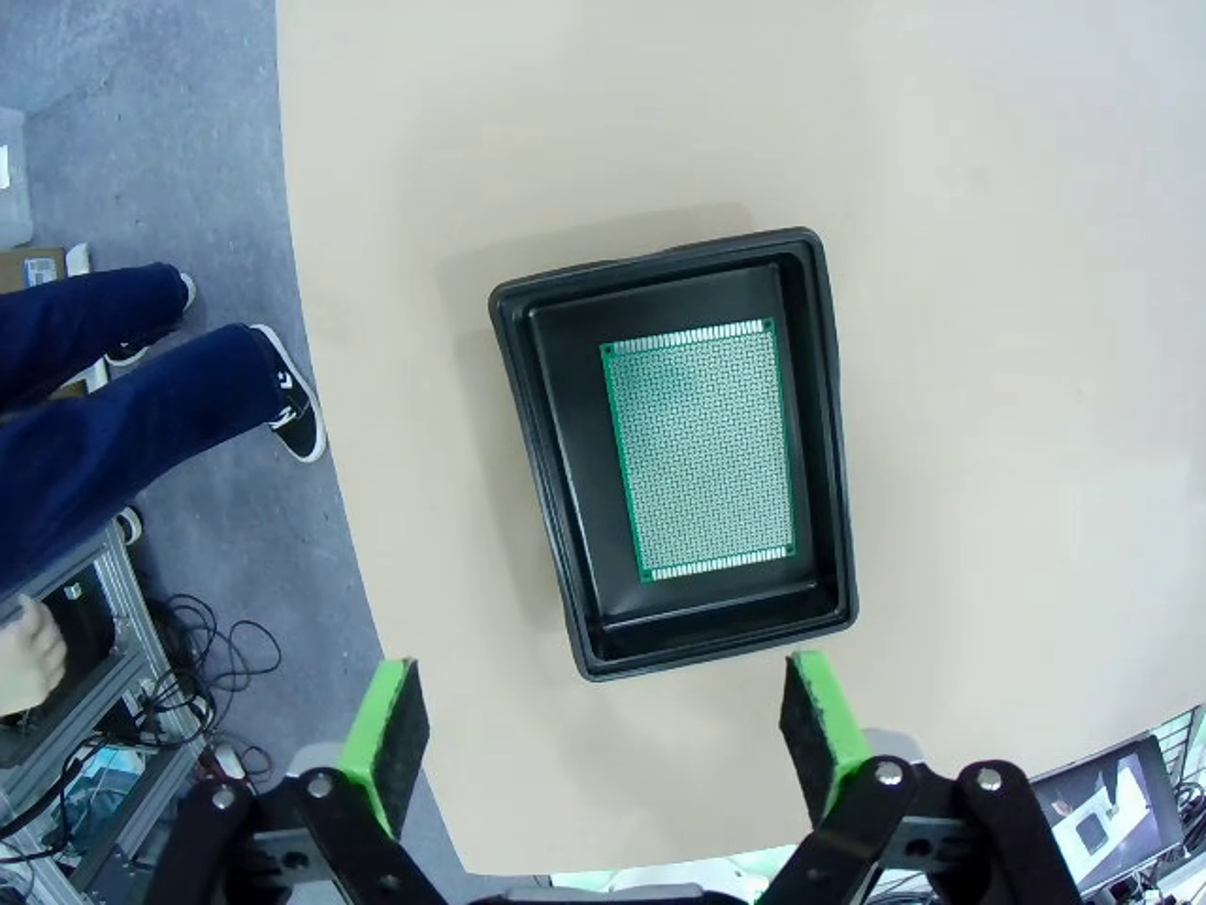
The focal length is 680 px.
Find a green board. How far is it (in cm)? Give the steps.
Pixel: (698, 394)
Opposite edges: (619, 464), (785, 436)
Size in pixels = sqrt((785 - 619)^2 + (464 - 436)^2) = 168 px
True size ≈ 7.9 cm
Distance = focal length * true size / size in pixels = 680 * 7.9 / 168 = 32.0 cm
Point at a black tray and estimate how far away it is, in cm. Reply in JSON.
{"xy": [630, 626], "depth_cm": 33.5}
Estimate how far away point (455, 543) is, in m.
0.327
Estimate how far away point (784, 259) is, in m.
0.269
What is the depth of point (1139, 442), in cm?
31.8
